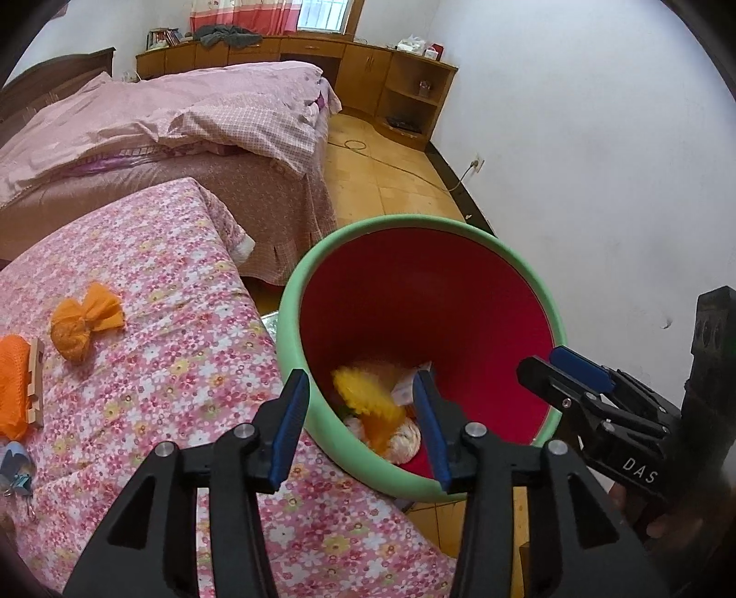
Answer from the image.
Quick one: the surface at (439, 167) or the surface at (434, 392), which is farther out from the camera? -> The surface at (439, 167)
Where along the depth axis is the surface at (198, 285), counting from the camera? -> 18.4 centimeters
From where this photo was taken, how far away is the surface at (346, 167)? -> 157.6 centimeters
